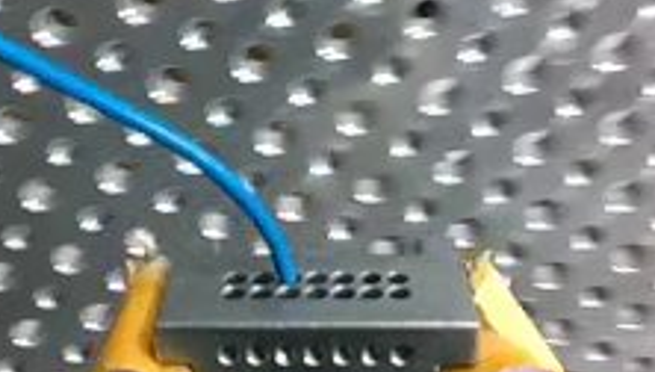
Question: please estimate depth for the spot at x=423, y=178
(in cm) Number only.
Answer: 22.1

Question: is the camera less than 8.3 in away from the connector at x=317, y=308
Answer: Yep

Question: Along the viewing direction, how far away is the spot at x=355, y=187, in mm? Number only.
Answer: 223

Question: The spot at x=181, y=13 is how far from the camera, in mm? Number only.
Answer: 195

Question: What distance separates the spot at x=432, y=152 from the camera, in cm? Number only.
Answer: 21.8

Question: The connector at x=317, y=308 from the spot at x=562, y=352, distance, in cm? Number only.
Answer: 15.7

